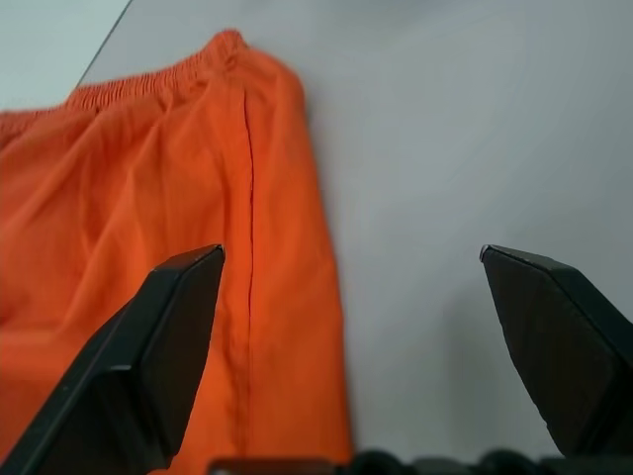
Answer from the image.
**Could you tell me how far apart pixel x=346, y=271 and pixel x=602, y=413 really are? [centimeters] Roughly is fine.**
about 10 centimeters

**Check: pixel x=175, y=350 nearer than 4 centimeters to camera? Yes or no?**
no

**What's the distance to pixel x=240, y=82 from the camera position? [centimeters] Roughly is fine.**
about 20 centimeters

